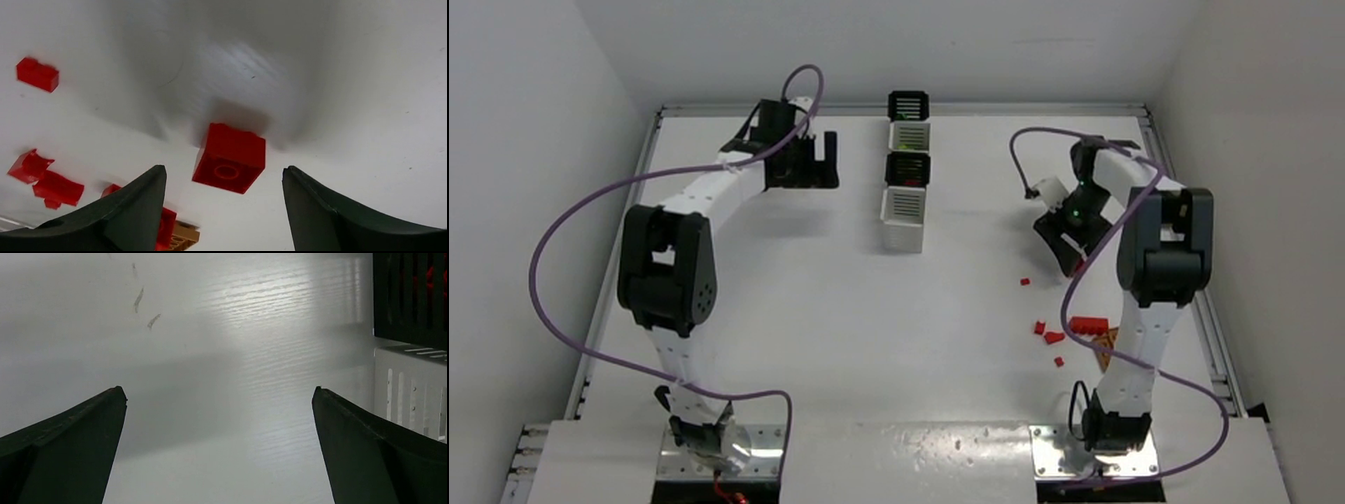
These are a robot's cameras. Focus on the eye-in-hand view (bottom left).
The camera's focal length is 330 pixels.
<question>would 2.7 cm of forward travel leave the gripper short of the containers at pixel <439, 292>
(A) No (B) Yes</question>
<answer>B</answer>
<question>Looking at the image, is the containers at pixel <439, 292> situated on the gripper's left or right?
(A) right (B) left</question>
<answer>A</answer>
